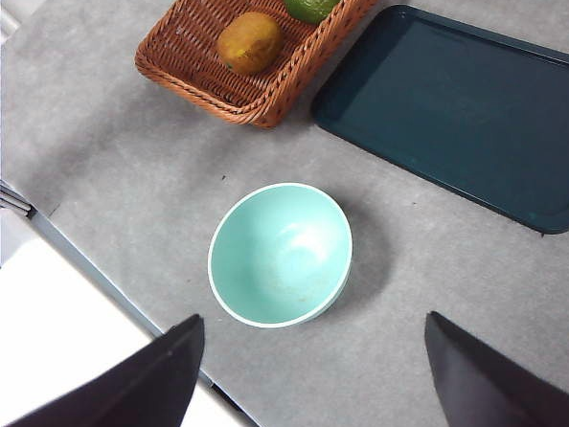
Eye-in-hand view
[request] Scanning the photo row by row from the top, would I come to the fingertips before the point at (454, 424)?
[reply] yes
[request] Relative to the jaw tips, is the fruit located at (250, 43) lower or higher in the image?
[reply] higher
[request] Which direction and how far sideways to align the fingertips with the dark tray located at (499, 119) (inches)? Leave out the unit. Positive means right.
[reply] 6.5
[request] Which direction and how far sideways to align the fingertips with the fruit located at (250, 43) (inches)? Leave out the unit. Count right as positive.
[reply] -2.6
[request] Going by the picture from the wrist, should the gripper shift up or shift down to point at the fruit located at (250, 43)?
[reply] up
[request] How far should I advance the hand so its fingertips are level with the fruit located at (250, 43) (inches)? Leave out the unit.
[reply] 15.0
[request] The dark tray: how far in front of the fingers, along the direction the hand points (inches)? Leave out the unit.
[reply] 11.4
